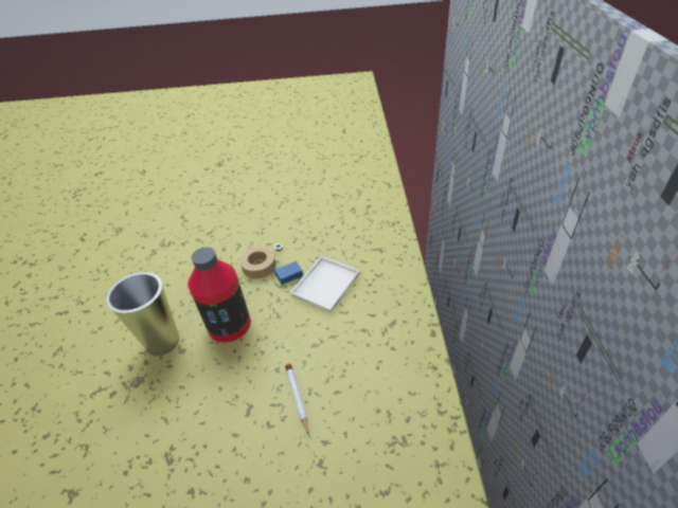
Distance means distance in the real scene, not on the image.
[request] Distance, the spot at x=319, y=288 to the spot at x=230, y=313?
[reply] 0.152 m
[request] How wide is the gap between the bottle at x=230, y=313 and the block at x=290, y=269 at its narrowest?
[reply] 0.069 m
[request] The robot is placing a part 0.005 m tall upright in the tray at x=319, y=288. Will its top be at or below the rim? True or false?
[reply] True
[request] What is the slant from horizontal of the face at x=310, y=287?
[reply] 0 deg
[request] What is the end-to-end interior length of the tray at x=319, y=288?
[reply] 0.085 m
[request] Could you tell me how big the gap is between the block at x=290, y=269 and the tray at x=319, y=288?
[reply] 0.007 m
